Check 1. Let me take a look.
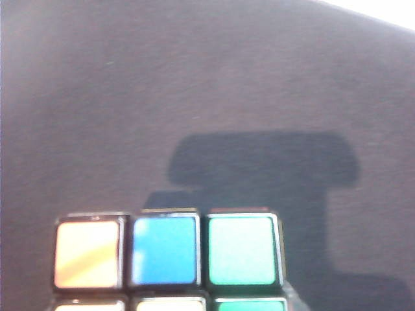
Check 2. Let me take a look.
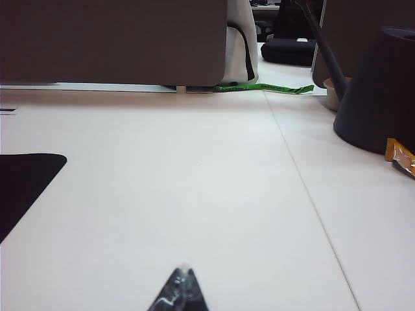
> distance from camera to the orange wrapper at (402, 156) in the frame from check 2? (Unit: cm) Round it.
Maybe 44 centimetres.
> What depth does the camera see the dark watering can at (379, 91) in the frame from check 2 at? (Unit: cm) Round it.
Maybe 46 centimetres.
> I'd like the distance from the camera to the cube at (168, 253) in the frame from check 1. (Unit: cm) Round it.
The depth is 8 centimetres.
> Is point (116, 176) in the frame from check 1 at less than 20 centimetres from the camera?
yes
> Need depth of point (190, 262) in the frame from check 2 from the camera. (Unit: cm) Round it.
Roughly 28 centimetres from the viewpoint.
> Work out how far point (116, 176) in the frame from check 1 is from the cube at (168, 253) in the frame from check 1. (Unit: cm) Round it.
Around 8 centimetres, point to point.
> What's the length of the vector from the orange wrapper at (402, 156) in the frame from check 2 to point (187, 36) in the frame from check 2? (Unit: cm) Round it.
Roughly 46 centimetres in a straight line.
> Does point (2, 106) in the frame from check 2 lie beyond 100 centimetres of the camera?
no
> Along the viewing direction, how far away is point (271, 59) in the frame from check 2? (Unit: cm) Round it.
103 centimetres or so.
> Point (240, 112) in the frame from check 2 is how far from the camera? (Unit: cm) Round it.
That's 62 centimetres.
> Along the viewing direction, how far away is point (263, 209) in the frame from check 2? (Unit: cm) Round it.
35 centimetres from the camera.
